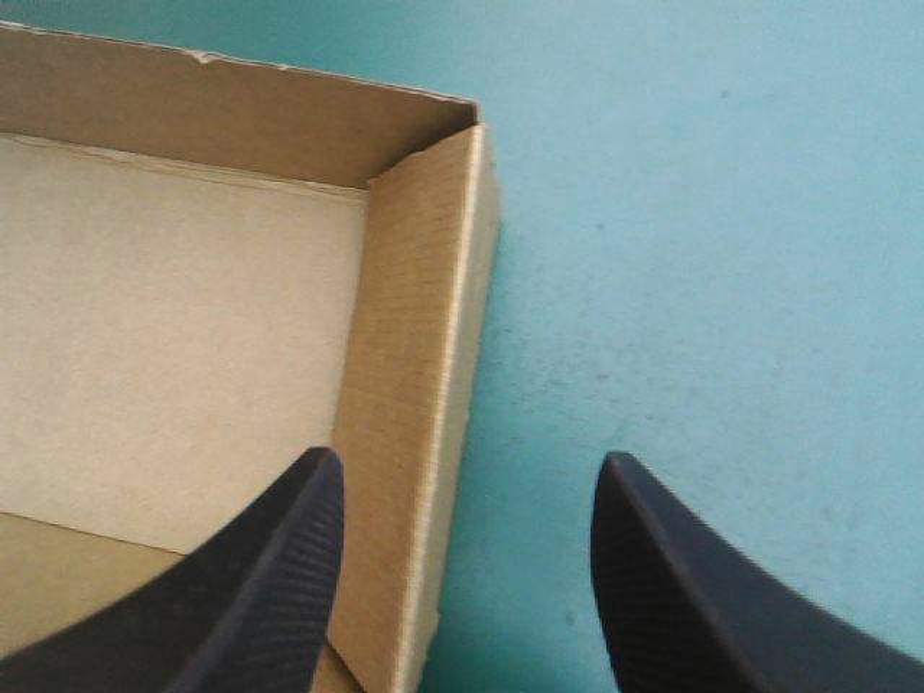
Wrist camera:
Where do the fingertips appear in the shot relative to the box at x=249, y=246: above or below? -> The fingertips appear below the box at x=249, y=246 in the shot.
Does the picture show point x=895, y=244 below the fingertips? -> No.
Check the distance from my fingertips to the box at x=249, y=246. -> It measures 24.9 cm.
